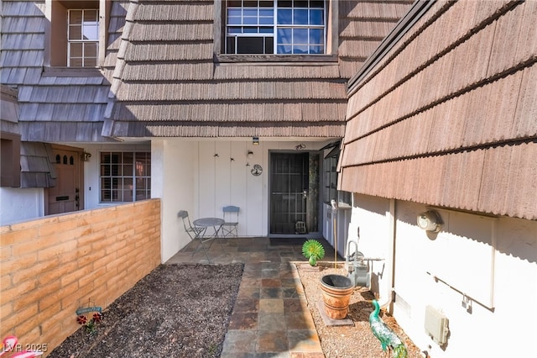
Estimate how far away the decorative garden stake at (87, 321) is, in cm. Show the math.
Edge pixels: (89, 306), (89, 333)
Real size ~ 28.3 cm
Apparent size = 333 - 306 = 27 px
Focal length ~ 230 px
Distance from the camera = focal length * real size / apparent size = 230 * 28.3 / 27 = 241.1 cm
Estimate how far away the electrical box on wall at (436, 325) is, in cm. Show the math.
Edge pixels: (437, 309), (437, 344)
Real size ~ 29.1 cm
Apparent size = 344 - 309 = 35 px
Distance from the camera = focal length * real size / apparent size = 230 * 29.1 / 35 = 191.2 cm
